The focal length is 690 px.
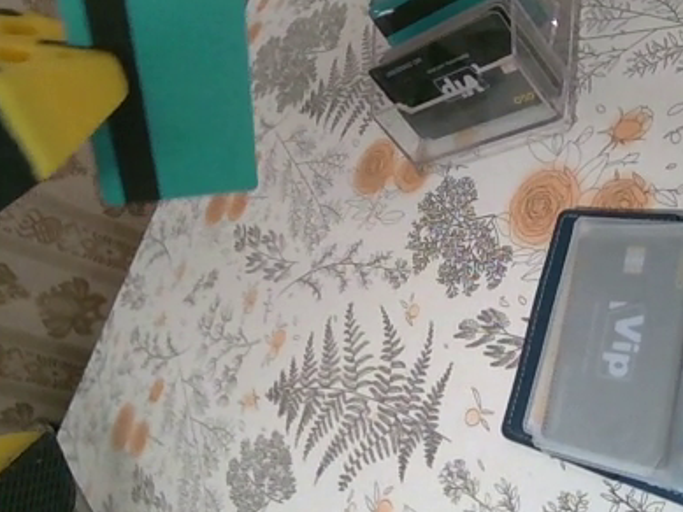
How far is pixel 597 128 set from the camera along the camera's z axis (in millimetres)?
311

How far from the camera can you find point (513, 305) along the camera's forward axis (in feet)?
1.040

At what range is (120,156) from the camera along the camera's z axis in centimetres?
22.8

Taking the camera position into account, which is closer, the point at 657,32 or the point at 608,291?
the point at 608,291

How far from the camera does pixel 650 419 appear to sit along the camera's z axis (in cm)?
23.9

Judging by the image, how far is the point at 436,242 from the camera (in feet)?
1.226

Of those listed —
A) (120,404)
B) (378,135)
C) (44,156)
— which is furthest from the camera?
(120,404)

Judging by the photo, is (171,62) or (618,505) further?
(618,505)

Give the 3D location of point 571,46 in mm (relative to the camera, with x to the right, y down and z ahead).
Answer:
(117, -107, 334)

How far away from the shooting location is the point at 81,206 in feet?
2.488

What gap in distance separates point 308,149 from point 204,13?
31.4 cm

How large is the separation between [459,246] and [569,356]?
10.2cm

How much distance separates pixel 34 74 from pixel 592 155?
23.3 centimetres

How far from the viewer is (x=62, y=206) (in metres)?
0.749

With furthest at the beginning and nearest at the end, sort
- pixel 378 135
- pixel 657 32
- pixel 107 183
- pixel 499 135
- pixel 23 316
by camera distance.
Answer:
pixel 23 316 → pixel 378 135 → pixel 499 135 → pixel 657 32 → pixel 107 183

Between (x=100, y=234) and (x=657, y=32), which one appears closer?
(x=657, y=32)

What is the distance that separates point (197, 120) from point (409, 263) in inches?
7.39

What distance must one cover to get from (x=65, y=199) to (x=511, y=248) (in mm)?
565

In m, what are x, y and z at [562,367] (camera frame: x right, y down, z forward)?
(0.089, 0.045, 0.274)

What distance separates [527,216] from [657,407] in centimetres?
11.8

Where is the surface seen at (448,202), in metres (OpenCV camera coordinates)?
(0.060, -0.030, 0.377)

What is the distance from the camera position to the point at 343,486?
14.48 inches

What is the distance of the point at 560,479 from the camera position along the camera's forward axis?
271 mm
